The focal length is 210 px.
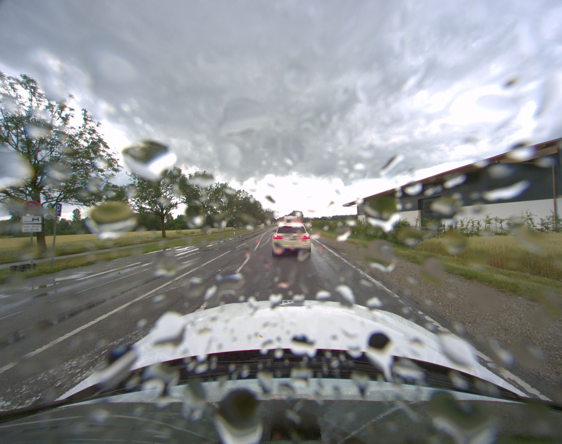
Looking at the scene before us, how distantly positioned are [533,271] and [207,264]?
34.8 feet

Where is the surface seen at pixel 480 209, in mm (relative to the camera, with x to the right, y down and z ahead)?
(24725, -1460, 26563)

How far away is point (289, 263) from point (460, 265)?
6010mm

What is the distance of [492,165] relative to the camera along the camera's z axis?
81.5 ft

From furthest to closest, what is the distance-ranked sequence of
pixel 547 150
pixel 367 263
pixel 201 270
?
pixel 547 150
pixel 367 263
pixel 201 270

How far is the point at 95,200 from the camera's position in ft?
50.6

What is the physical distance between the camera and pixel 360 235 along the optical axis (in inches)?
883

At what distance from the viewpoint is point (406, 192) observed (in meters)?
43.3

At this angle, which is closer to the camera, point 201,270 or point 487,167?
point 201,270

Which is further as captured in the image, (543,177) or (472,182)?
(472,182)

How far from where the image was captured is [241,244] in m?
15.2

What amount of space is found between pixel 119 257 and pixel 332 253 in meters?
12.2

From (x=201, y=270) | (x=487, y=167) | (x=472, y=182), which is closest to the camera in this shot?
(x=201, y=270)

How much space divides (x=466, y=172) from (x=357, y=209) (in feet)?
159

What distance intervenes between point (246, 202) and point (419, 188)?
45230mm

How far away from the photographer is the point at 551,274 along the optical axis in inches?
236

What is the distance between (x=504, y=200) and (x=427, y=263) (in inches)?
998

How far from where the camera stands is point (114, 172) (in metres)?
17.9

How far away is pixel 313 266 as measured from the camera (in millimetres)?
8891

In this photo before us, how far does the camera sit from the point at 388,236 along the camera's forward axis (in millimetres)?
16970

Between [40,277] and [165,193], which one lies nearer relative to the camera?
[40,277]

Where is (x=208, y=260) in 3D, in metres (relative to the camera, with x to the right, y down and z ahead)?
(-3.36, 1.69, 9.20)

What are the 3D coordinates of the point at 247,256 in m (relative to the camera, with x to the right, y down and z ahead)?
(-1.68, 1.56, 9.44)
